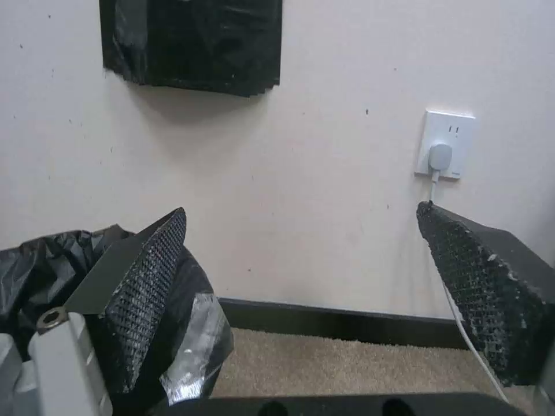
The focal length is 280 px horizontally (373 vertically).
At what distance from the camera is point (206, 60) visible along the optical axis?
17.45 inches

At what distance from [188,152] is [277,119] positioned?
17.8 centimetres

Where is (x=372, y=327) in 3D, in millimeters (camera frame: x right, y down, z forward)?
(203, 196, 607)

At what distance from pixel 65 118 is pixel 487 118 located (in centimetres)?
78.1

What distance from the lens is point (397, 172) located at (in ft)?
1.725

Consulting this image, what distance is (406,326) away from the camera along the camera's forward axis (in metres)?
0.605

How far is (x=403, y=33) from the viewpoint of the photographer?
46.1cm

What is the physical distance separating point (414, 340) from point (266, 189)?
0.410 meters

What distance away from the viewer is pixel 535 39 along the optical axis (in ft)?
1.486

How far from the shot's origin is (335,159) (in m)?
0.525

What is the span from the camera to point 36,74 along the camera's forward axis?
0.506m

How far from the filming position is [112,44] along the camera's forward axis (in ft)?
1.563

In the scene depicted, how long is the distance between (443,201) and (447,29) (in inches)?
9.04

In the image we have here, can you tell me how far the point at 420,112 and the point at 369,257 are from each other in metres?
0.229

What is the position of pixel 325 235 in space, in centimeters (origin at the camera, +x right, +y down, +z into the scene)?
(9.3, 4.2, 56.9)

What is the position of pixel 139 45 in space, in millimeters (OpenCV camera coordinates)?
(-222, -193, 439)

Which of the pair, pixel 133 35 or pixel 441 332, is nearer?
pixel 133 35

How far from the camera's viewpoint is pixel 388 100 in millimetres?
491

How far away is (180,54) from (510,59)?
543 mm
